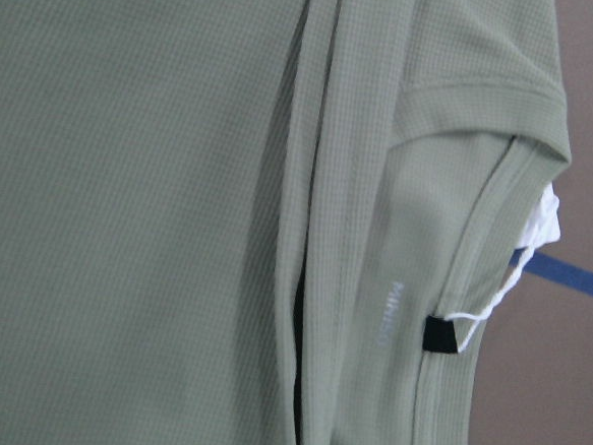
How far into the scene is the surface at (76, 105), counting from the camera?
=> 6 inches
How far into the scene is the surface at (544, 104), counting from the camera?
=> 8 inches
How far into the scene is the surface at (362, 112), counting from the camera?
=> 7 inches
How far into the scene is the surface at (76, 91), counting from the camera?
=> 6 inches
How far into the scene is the surface at (350, 306), counting from the camera?
=> 7 inches
How far into the scene is the surface at (197, 11), counting from the camera?
=> 7 inches
What's the camera depth reading for the surface at (134, 370)?
=> 7 inches
